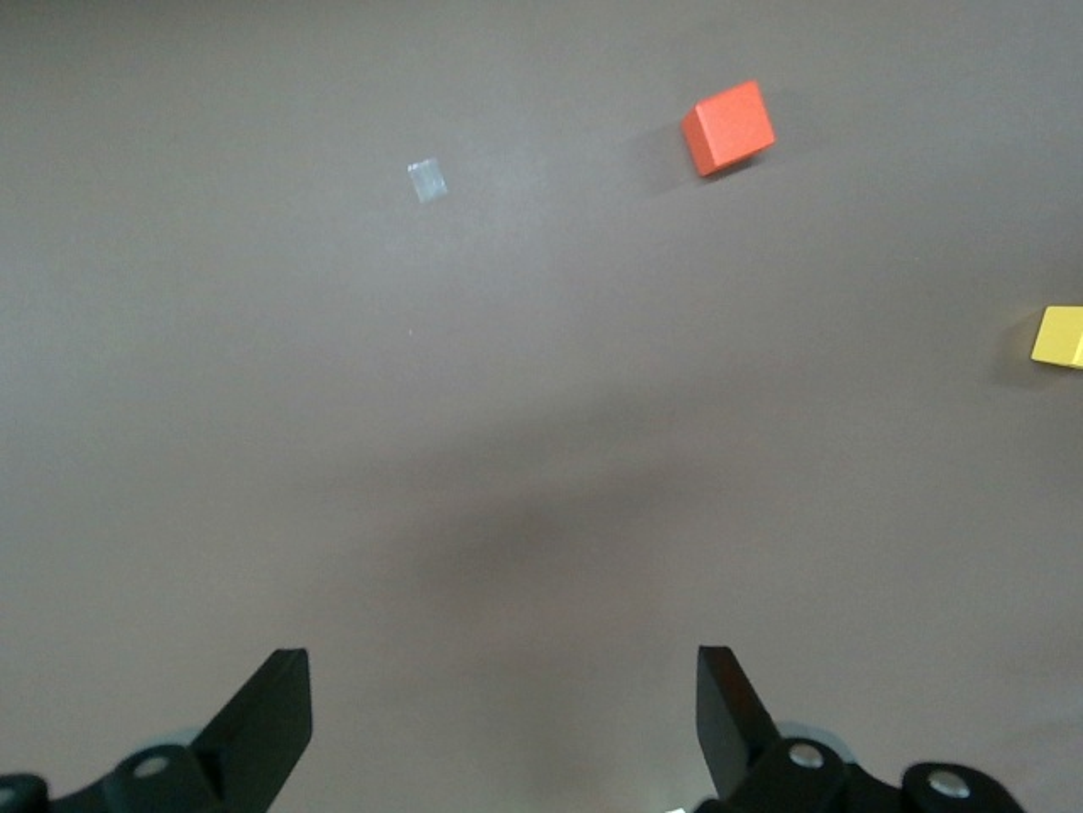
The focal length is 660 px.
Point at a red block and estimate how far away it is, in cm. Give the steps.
Pixel: (728, 127)
Endpoints: (687, 145), (767, 112)
Span in pixels = √((767 - 687)² + (145 - 112)²) = 87 px
Real span ≈ 6.4 cm
Depth = focal length × real span / span in pixels = 660 × 6.4 / 87 = 48.6 cm
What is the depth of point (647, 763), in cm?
64.9
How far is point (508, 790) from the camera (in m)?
0.648
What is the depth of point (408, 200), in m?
0.540
